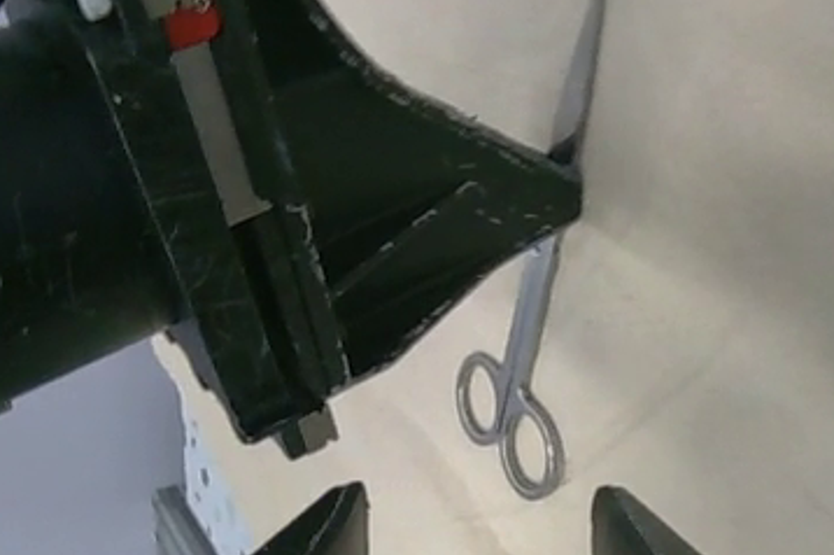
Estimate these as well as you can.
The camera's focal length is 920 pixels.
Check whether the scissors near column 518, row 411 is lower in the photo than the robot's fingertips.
no
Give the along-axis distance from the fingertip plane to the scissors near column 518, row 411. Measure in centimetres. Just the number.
8.3
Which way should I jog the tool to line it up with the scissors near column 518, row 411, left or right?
right
